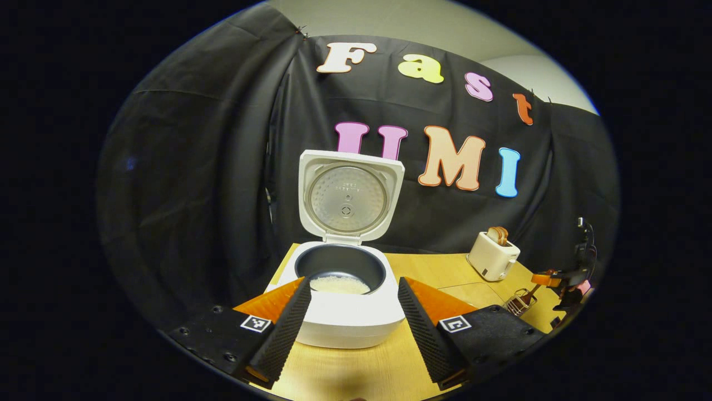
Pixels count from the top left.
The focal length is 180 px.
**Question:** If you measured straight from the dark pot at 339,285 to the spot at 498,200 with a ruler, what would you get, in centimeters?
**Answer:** 84.1 cm

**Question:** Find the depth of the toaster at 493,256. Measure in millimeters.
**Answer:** 484 mm

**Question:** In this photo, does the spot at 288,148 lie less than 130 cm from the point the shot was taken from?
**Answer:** yes

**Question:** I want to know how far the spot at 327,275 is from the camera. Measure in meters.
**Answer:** 0.448 m

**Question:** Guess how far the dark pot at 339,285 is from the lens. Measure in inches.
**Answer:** 16.2 in

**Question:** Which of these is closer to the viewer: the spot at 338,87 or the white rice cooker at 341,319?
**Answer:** the white rice cooker at 341,319

